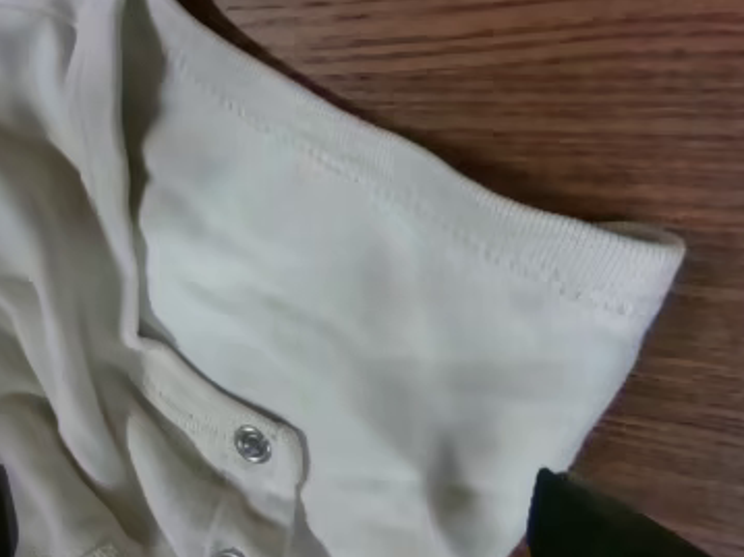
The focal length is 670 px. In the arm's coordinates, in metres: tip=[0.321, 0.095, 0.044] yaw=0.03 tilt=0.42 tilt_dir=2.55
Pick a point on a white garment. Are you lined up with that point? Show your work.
White garment: pixel (135, 259)
Going straight down, the gripper lands at: (373, 372)
Gap right in the picture ≈ -0.058 m
Gap up in the picture ≈ 0.020 m
Picture right, in the arm's axes = (cos(yaw), sin(yaw)) = (cos(0.03), sin(0.03)) = (1.000, 0.030)
Picture up, in the arm's axes = (-sin(yaw), cos(yaw)) = (-0.030, 1.000)
Move = gap right * picture right + gap up * picture up = -0.058 * (1.000, 0.030) + 0.020 * (-0.030, 1.000) = (-0.059, 0.018) m
Target = tip + move = (0.321, 0.095) + (-0.059, 0.018) = (0.262, 0.113) m
Length of the move = sqrt((-0.059)^2 + 0.018^2) = 0.062 m
Lined up (within 0.02 m)? 0.062 >= 0.02, so no
